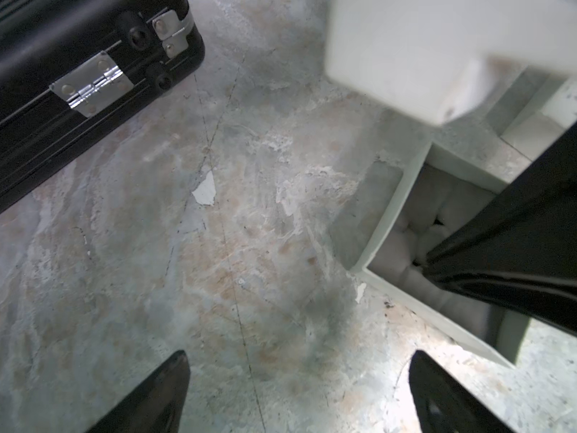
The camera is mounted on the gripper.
Seen from the wrist camera, the black case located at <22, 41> sits off the gripper axis vertically, at 4 inches up.
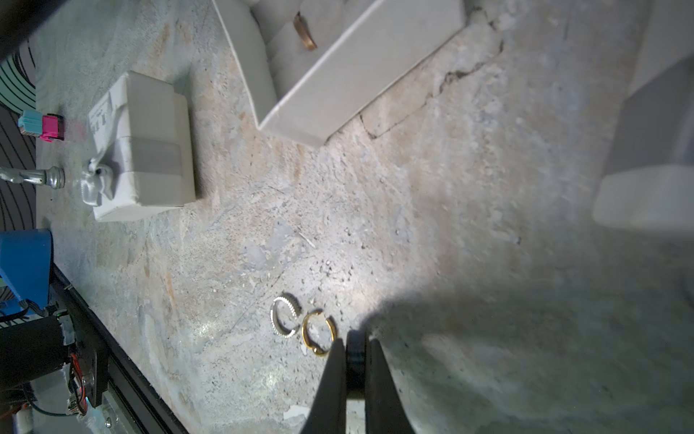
Seen from the wrist camera, the white box located at <391, 33> sits off the gripper axis vertically, at 4 inches up.
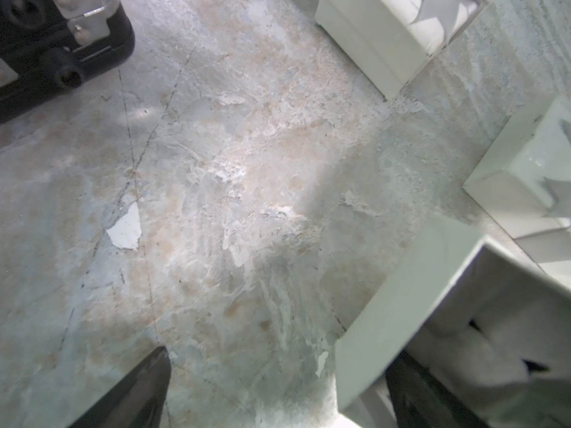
Seen from the wrist camera, the black case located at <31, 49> sits off the gripper axis vertically, at 4 inches up.
